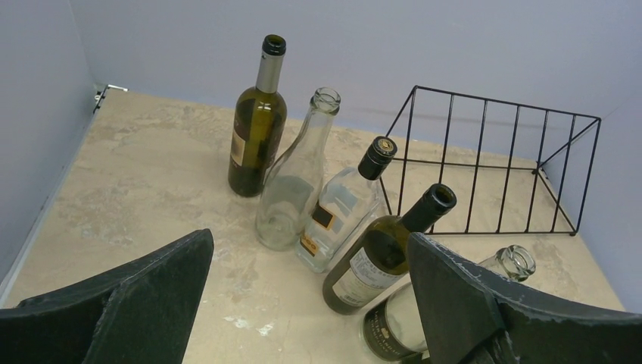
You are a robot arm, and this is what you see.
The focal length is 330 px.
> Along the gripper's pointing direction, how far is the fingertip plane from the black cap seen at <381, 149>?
18.3 centimeters.
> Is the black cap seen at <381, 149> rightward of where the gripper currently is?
Yes.
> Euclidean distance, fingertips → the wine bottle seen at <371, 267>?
26.2 centimeters.
